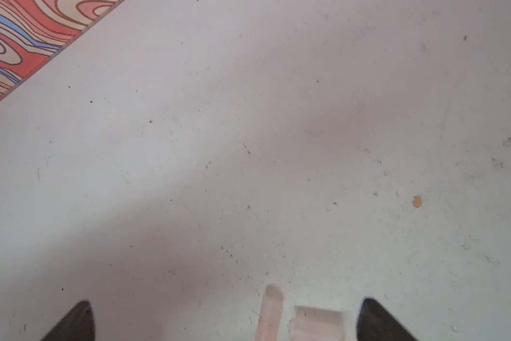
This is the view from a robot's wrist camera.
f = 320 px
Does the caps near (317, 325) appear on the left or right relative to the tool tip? right
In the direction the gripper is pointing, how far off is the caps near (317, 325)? 3.4 inches
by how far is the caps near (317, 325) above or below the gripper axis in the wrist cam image down 5.2 inches
